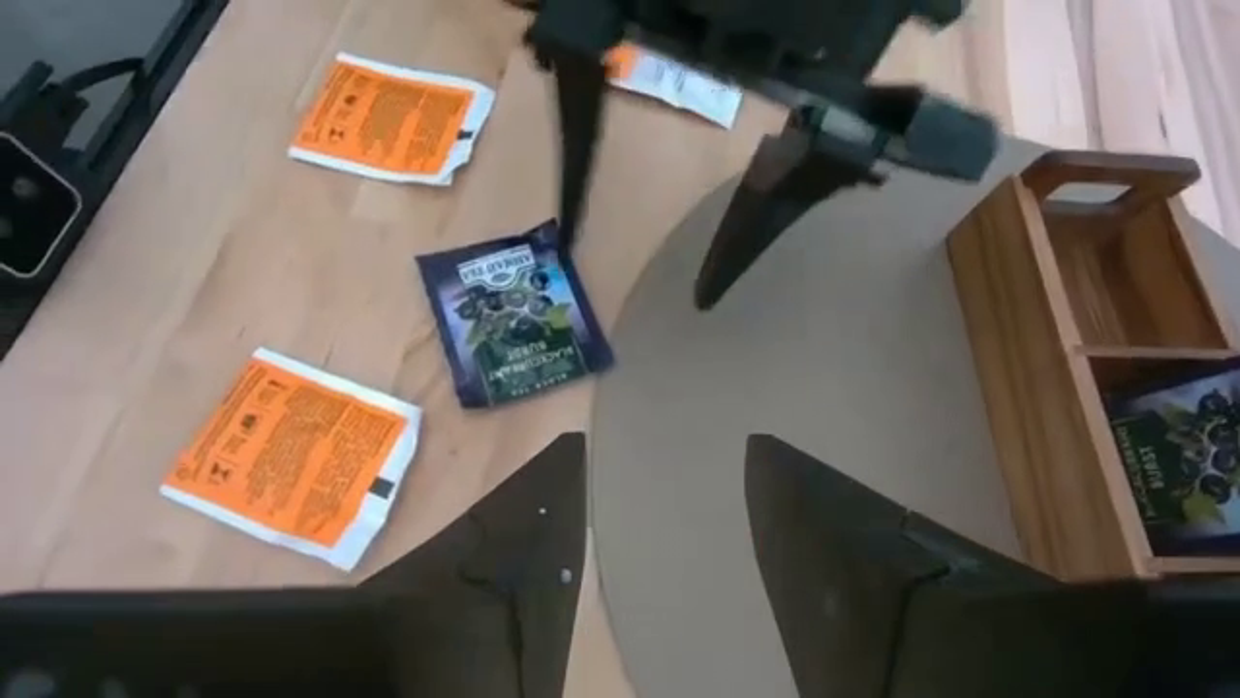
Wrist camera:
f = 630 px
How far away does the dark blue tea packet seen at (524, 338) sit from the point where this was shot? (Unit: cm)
26.5 cm
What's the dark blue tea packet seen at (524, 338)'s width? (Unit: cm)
6.3 cm
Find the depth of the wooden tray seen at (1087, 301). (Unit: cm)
29.6 cm
